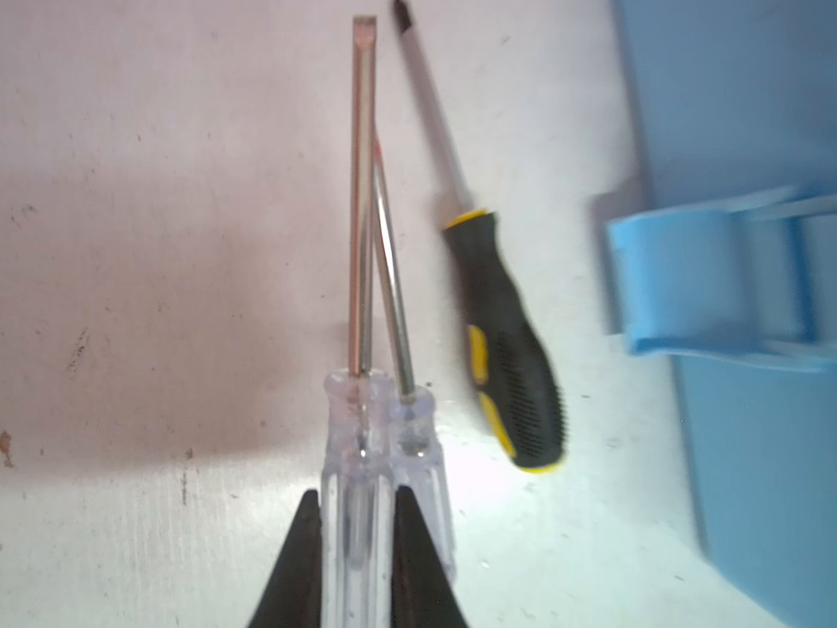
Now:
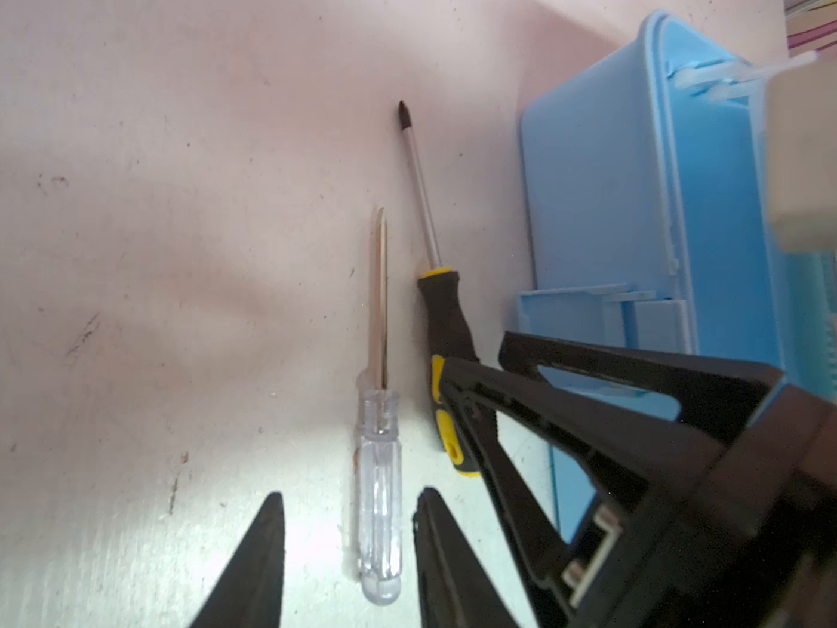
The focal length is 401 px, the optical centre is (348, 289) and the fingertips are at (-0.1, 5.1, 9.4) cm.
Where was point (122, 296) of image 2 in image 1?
[103, 309]
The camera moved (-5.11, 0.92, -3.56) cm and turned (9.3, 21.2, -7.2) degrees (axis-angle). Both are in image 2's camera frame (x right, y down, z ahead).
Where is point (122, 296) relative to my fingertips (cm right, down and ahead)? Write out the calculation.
In image 1: (103, 309)
Lens distortion: small
Without the rotation = (103, 309) rotated by (-9.3, -21.2, 7.2) degrees = (-192, 341)
Shift in x = -192 - 122 = -314 px
Pixels from centre = -192 - 348 = -540 px
Depth = (focal length * move right - pixels from centre * move ahead) / shift = (401 * (-5.11) - (-540) * (-3.56)) / (-314) = (-2049.11 - 1922.4) / (-314) = -3971.51 / (-314) = 12.6 cm
Right of the camera = (x - centre x) * depth / focal length = (122 - 348) * 12.6 / 401 = -7.1 cm
Down from the camera = (y - centre y) * depth / focal length = (296 - 289) * 12.6 / 401 = 0.2 cm
From the fingertips = (right, down, depth) - fingertips = (-7.1, 0.2, 12.6) - (-0.1, 5.1, 9.4) = (-7.0, -4.9, 3.2) cm
Is that point where the fingertips would close? no
